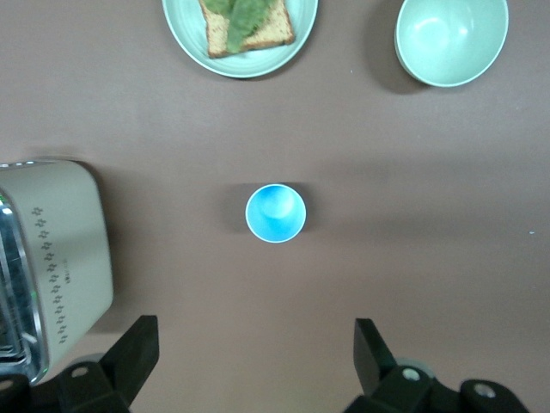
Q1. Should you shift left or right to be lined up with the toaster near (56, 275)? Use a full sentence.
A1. To reach the toaster near (56, 275), the hand has to go left.

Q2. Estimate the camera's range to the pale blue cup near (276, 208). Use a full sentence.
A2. The depth at the pale blue cup near (276, 208) is 50.5 cm.

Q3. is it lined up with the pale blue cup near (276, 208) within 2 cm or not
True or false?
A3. false

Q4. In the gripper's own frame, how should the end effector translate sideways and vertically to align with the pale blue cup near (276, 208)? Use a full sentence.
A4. To center the pale blue cup near (276, 208) on the tool axis, the gripper moves 0.7 cm right and 3.5 cm up.

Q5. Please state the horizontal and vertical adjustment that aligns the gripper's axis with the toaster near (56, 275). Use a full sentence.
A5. In the gripper frame, pointing the fingers straight at the toaster near (56, 275) calls for a shift of 24.9 cm left and 3.4 cm down.

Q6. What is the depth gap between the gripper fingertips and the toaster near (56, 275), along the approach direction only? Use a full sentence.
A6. The forward distance from the fingertips along the gripper's pointing direction to the toaster near (56, 275) is 21.9 cm.

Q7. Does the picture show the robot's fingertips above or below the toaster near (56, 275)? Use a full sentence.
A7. In the picture, the robot's fingertips are below the toaster near (56, 275).

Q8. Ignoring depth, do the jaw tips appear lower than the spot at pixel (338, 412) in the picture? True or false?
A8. False.

